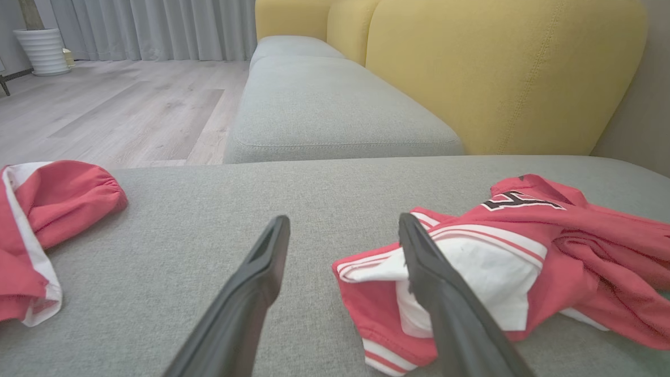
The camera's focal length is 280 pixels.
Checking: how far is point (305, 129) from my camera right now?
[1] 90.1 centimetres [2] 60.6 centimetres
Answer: [2]
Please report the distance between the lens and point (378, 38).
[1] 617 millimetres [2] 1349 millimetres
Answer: [2]
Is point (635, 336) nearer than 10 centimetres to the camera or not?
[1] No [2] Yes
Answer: [1]
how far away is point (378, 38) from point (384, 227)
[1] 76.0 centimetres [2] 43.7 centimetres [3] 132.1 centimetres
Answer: [3]
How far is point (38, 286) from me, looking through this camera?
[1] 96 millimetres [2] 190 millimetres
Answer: [2]
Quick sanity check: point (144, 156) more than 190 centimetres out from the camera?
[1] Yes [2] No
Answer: [2]
